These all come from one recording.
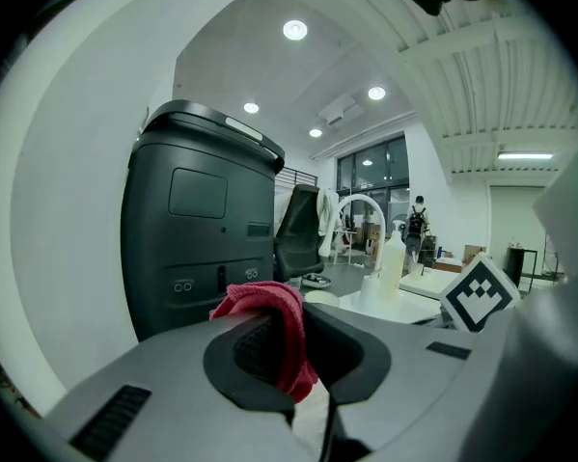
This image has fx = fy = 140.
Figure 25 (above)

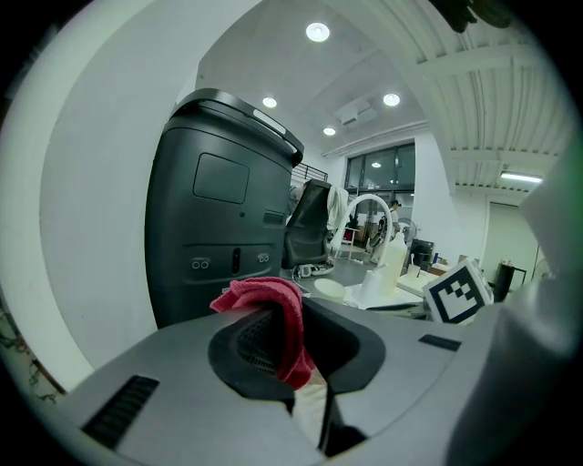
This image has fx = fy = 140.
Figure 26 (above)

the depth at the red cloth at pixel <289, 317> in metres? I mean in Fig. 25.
0.09

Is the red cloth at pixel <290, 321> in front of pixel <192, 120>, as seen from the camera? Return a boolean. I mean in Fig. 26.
True

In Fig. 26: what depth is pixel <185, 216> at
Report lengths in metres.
0.31

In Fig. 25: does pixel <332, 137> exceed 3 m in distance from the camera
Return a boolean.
True

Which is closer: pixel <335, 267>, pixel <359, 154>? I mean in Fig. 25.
pixel <335, 267>

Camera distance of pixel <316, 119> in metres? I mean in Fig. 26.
5.00

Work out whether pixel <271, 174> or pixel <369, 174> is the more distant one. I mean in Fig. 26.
pixel <369, 174>

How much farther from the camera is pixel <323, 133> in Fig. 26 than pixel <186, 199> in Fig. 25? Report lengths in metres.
5.67

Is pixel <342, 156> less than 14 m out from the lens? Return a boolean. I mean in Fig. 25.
True

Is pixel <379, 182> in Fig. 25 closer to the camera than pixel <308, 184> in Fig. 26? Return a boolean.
False

